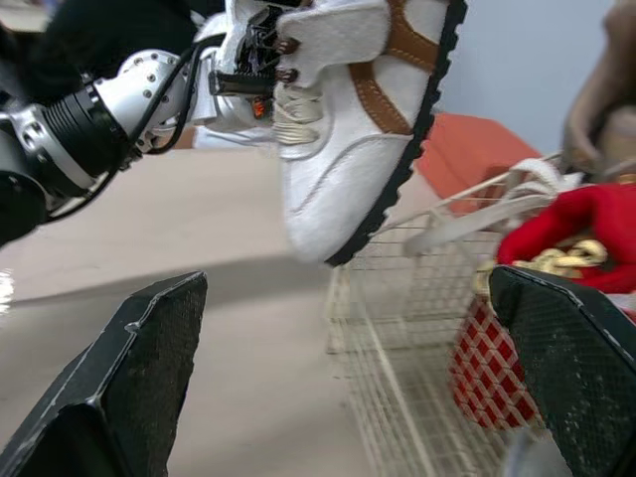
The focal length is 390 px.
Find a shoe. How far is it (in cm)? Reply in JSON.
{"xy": [363, 65], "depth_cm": 15.8}
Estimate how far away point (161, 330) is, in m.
0.07
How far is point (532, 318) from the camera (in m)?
0.08
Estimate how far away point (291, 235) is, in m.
0.19
